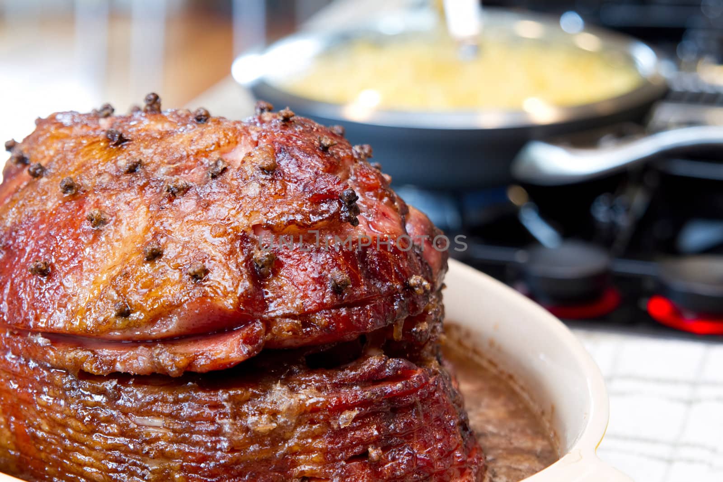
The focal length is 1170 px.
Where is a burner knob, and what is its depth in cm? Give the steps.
Position in the image: (570, 279)
Edges: (524, 263), (620, 298)
Size in pixels = sqrt((620 - 524)**2 + (298 - 263)**2) = 102 px
Physical size ~ 6.0 cm
Distance = focal length * physical size / size in pixels = 1170 * 6.0 / 102 = 68.8 cm
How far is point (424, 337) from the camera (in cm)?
48.3
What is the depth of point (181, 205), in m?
0.467
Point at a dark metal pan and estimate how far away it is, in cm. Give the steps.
Position in the image: (449, 131)
Edges: (236, 77), (648, 109)
Size in pixels = sqrt((648 - 236)**2 + (109 - 77)**2) = 413 px
Physical size ~ 26.2 cm
Distance = focal length * physical size / size in pixels = 1170 * 26.2 / 413 = 74.2 cm
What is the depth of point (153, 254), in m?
0.458
